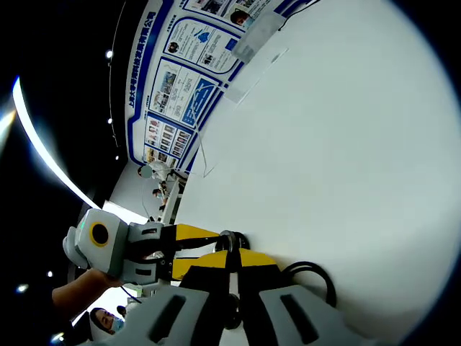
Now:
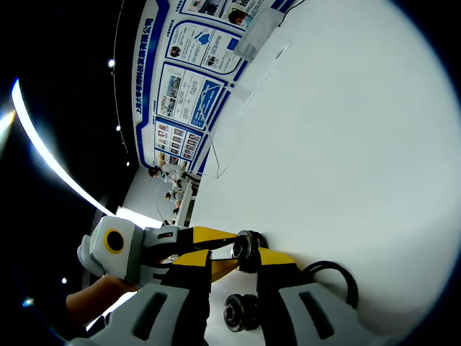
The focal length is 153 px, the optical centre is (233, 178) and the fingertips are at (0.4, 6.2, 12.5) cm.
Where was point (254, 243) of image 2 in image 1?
[236, 243]
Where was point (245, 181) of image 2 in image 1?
[231, 181]
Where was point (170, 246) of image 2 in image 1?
[154, 242]
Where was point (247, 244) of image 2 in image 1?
[229, 243]
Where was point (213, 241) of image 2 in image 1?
[196, 240]
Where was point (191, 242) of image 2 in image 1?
[174, 239]
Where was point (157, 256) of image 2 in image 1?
[141, 251]
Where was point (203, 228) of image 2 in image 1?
[187, 225]
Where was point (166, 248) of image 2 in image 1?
[150, 244]
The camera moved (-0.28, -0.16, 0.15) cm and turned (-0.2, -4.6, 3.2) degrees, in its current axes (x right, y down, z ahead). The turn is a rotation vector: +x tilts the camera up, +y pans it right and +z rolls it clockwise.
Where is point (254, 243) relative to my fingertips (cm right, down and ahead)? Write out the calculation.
Same point in image 1: (236, 243)
Lens distortion: small
With the camera's turn undone = (236, 243) rotated by (0.2, 4.6, -3.2) degrees = (252, 242)
Parallax in x = 252 − 254 = -2 px, too small to triangulate
Depth by eye ≈ 12.7 cm
Right of the camera ≈ 1.9 cm
Down from the camera ≈ 5.8 cm
Offset = (right, down, depth) − fingertips = (1.9, 5.8, 12.7) − (0.4, 6.2, 12.5) = (1.5, -0.4, 0.2) cm
Is that point where the fingertips would close? yes
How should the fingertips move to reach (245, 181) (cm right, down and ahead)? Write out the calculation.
Same point in image 1: (231, 181)
Lens distortion: small
With the camera's turn undone = (231, 181) rotated by (0.2, 4.6, -3.2) degrees = (243, 180)
Parallax in x = 243 − 245 = -2 px, too small to triangulate
Depth by eye ≈ 23.8 cm
Right of the camera = (x − centre x) × depth ÷ focal length = (245 − 233) × 23.8 ÷ 153 = 1.9 cm
Down from the camera = (y − centre y) × depth ÷ focal length = (181 − 178) × 23.8 ÷ 153 = 0.5 cm
Offset = (right, down, depth) − fingertips = (1.9, 0.5, 23.8) − (0.4, 6.2, 12.5) = (1.5, -5.7, 11.3) cm
Is that point where the fingertips would close? no
